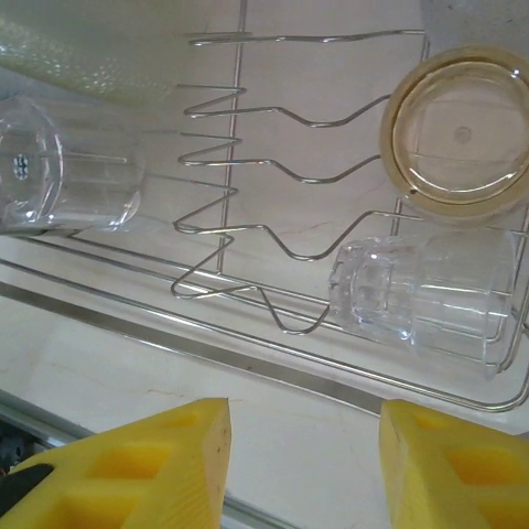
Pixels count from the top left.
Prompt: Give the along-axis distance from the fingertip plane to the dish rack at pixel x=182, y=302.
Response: Approximately 0.219 m.

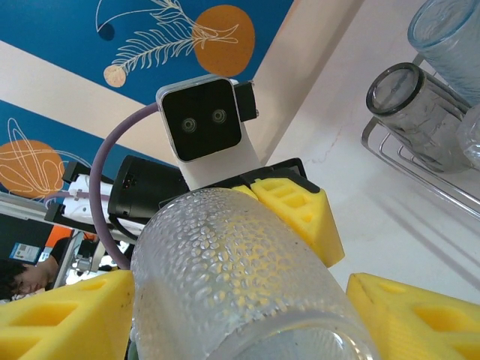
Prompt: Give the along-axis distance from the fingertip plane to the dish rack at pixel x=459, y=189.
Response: Approximately 0.254 m.

